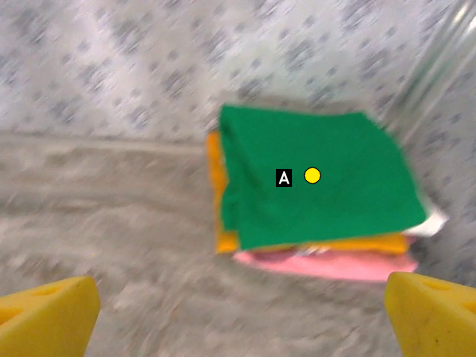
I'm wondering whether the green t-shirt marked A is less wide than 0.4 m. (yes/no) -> Yes.
